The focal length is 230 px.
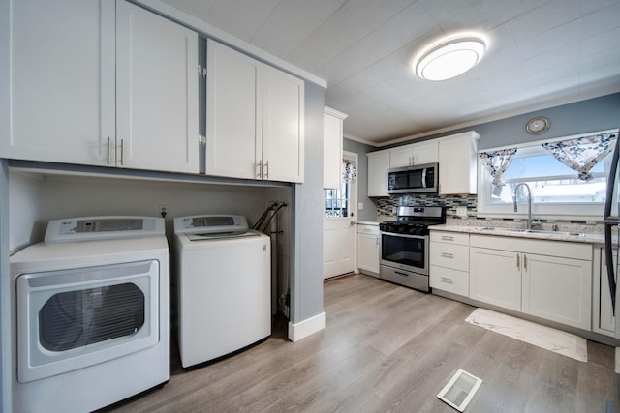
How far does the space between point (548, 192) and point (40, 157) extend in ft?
14.5

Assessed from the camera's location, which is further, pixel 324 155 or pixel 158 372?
pixel 324 155

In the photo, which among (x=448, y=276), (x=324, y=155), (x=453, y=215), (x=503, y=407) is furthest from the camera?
(x=453, y=215)

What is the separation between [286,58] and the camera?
1.87 m

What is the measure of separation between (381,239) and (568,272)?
1.93 metres

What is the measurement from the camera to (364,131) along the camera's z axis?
3.69 m

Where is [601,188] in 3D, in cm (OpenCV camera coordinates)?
(308, -19, 240)

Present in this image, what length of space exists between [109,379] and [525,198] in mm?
4282

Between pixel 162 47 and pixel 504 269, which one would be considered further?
pixel 504 269

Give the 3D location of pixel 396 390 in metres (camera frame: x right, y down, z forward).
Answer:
(0.55, 1.18, 1.45)

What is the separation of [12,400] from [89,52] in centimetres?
171

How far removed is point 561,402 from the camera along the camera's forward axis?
53.6 inches

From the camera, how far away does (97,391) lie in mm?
1229

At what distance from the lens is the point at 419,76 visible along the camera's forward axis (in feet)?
6.81

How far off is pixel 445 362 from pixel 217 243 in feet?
6.30

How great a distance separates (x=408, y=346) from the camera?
189cm

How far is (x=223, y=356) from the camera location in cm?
172

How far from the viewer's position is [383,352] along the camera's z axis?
182 centimetres

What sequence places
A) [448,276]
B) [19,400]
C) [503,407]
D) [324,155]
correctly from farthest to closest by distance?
1. [448,276]
2. [324,155]
3. [503,407]
4. [19,400]

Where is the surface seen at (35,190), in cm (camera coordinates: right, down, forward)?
(-176, -11, 145)

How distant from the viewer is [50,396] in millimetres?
1133

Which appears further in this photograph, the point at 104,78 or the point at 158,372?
the point at 158,372

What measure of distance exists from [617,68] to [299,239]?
312 cm
